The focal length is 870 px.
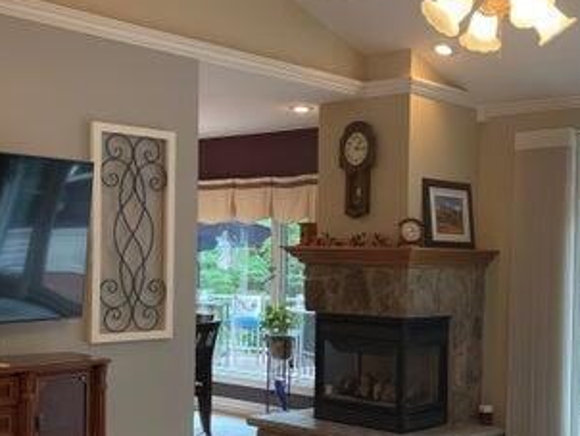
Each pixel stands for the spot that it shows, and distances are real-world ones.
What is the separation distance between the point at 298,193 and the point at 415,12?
271 cm

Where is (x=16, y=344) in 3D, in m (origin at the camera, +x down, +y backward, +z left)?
(0.63, -4.44, 1.33)

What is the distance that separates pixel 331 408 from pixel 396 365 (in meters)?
0.69

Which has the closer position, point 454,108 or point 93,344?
point 93,344

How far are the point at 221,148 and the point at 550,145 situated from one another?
12.8ft

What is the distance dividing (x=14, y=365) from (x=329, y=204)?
123 inches

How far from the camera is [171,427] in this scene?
5042 millimetres

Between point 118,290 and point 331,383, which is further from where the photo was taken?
point 331,383

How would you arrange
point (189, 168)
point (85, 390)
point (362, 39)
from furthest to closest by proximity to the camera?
point (362, 39) > point (189, 168) > point (85, 390)

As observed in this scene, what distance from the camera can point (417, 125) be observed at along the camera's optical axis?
238 inches

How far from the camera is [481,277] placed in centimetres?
627

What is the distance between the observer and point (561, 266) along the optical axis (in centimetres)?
576

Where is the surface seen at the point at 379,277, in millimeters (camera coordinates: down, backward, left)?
(405, -5914, -609)

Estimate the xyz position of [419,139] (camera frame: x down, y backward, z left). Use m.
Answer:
(-0.54, -6.04, -0.90)

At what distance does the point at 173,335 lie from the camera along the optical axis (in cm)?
508

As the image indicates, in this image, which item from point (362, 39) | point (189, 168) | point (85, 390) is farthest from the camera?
point (362, 39)

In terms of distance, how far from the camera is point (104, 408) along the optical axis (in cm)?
424

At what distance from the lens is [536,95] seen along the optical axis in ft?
19.8

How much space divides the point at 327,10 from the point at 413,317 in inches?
82.9

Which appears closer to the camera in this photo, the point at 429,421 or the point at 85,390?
the point at 85,390

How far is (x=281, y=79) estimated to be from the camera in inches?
229

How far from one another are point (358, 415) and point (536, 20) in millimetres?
3864

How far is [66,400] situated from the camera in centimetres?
409
